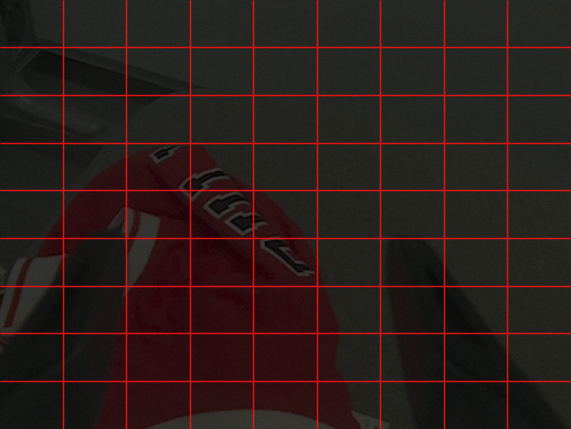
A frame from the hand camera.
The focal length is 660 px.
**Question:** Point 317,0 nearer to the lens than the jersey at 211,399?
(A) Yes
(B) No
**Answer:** B

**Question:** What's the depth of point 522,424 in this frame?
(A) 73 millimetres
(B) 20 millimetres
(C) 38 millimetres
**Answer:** A

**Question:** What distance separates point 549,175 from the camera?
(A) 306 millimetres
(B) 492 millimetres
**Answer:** B

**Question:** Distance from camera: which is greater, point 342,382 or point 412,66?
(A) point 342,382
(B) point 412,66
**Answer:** B

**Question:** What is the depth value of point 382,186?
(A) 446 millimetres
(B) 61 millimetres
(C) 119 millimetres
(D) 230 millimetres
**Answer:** A

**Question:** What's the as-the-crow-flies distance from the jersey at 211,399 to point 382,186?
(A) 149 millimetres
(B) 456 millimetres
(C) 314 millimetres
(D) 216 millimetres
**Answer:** D

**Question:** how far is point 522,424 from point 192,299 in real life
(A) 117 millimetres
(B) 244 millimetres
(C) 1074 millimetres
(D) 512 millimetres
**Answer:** B

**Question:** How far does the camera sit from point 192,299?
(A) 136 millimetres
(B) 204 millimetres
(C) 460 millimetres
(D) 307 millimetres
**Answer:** D

